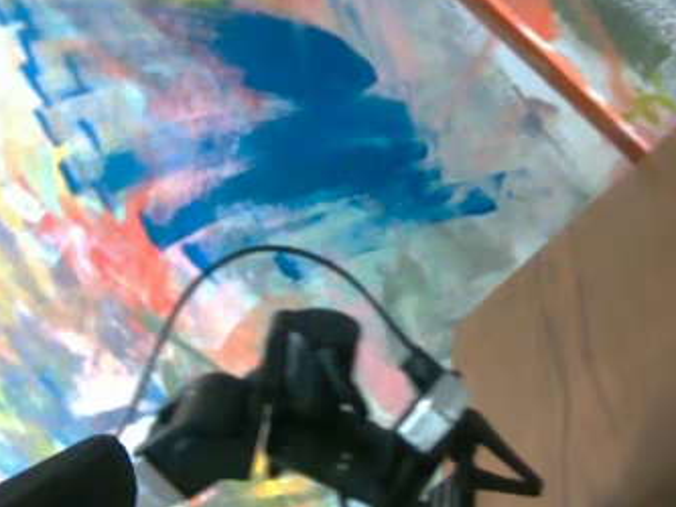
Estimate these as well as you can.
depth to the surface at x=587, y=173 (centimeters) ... 94.1
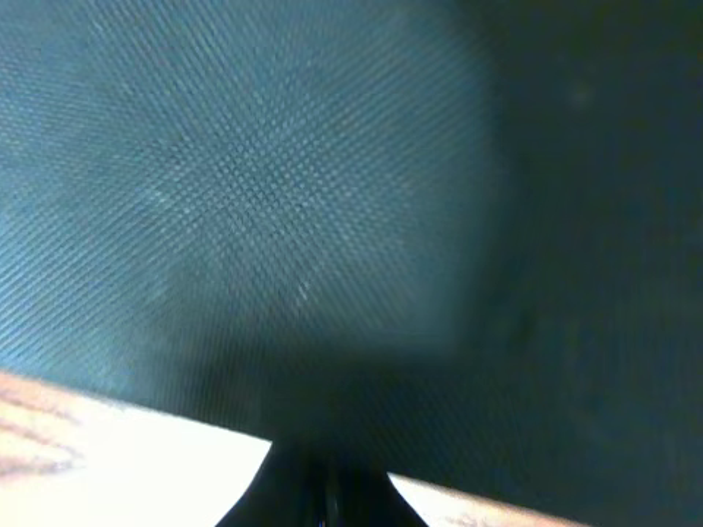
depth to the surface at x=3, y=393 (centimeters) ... 15.3
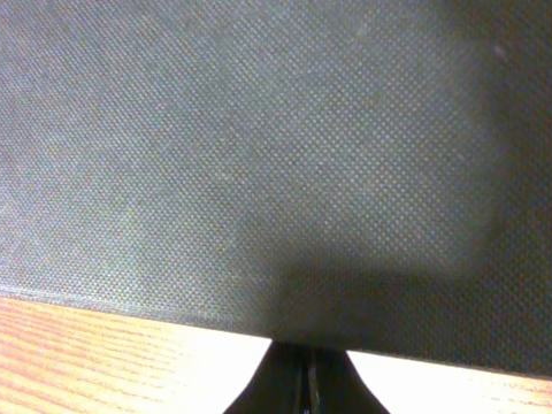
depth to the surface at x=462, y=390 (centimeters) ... 12.8
